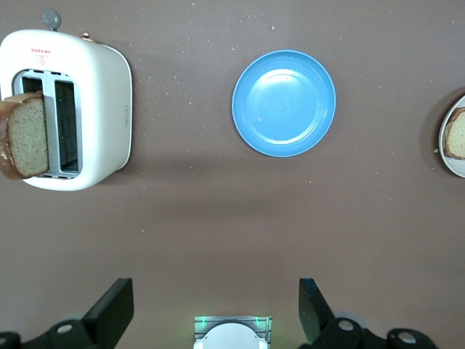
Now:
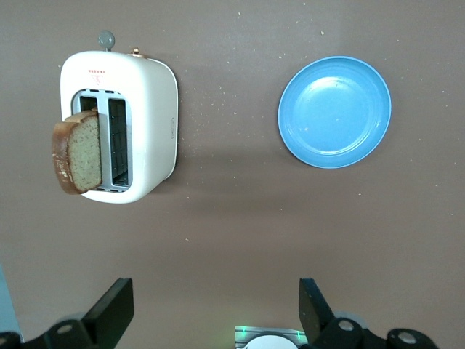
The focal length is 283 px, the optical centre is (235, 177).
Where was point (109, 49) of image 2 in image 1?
[54, 29]
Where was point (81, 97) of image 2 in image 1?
[24, 78]
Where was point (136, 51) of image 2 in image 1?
[86, 35]
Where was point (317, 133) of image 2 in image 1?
[269, 123]
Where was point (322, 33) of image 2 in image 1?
[272, 27]
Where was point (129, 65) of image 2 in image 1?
[77, 46]
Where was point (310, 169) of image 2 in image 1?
[264, 159]
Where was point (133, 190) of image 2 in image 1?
[83, 177]
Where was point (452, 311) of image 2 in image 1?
[391, 287]
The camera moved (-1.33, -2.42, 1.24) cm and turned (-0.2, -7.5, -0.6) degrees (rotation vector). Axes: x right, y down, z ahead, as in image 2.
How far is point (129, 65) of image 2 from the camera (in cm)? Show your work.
Same point in image 1: (77, 46)
Lens distortion: small
Corrected for the turn = (77, 46) rotated by (0.2, 7.5, 0.6) degrees = (124, 51)
Shift in y = 51 − 65 = -14 px
Pixels from centre = 51 − 177 = -126 px
Depth = (focal length × move down − pixels from centre × move ahead) ÷ shift = (283 × (-2.42) − (-126) × 1.24) ÷ (-14) = (-684.86 − (-156.24)) ÷ (-14) = -528.62 ÷ (-14) = 37.8 cm
